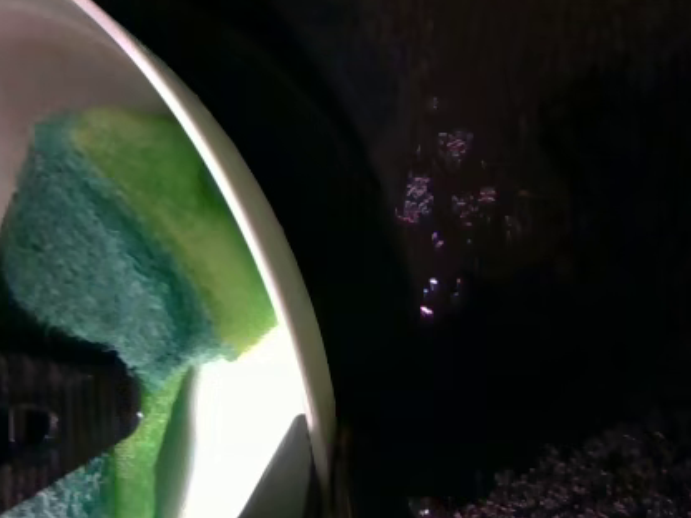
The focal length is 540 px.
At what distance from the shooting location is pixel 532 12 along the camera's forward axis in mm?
72

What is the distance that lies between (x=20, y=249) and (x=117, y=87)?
35 millimetres

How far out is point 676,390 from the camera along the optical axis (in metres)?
0.073

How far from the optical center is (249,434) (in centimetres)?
9.9

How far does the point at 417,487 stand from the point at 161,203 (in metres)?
0.062

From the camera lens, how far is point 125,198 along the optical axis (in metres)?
0.076

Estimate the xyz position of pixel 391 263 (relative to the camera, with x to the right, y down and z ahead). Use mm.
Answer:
(7, 1, 85)

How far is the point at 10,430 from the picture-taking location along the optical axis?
81 mm

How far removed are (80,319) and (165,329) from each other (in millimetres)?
16

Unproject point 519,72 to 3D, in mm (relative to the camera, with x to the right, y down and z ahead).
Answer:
(24, -25, 74)

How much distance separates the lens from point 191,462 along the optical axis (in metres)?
0.106

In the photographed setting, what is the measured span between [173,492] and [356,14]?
9.6 cm

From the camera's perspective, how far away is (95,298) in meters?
0.080

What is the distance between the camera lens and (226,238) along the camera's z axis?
8.4cm

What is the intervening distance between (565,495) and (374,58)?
7.2 centimetres

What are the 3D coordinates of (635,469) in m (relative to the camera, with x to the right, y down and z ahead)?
(0.040, 0.029, 0.076)

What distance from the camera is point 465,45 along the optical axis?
77 millimetres

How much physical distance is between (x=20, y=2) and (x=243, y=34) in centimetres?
4.6
